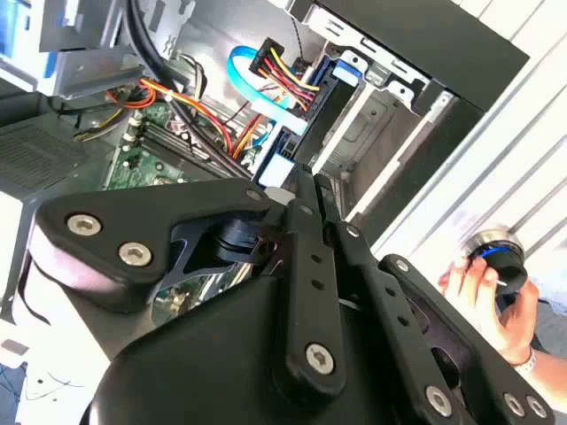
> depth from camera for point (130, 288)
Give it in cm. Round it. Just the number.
7
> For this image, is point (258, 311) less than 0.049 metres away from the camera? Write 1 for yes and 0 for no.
0
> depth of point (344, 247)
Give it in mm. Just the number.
118
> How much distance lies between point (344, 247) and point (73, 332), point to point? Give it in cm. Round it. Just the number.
8
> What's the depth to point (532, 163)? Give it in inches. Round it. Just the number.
12
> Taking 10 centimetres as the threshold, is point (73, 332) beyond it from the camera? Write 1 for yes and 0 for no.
0
